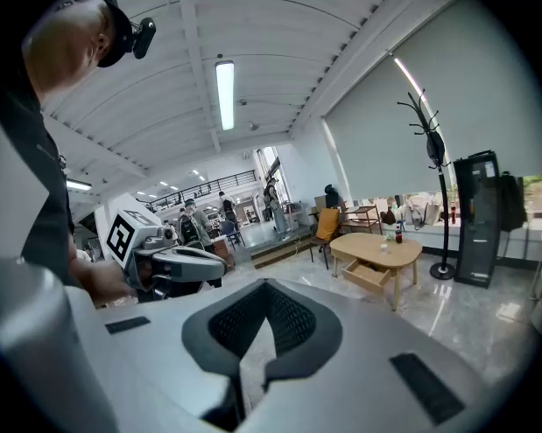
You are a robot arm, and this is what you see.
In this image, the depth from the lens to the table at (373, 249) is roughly 1.055 metres.
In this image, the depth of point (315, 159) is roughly 2.794 metres.
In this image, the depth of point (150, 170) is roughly 2.376 metres.
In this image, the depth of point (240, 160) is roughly 4.344 metres.
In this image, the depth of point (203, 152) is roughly 2.704 metres.
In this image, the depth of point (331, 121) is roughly 2.162 metres.
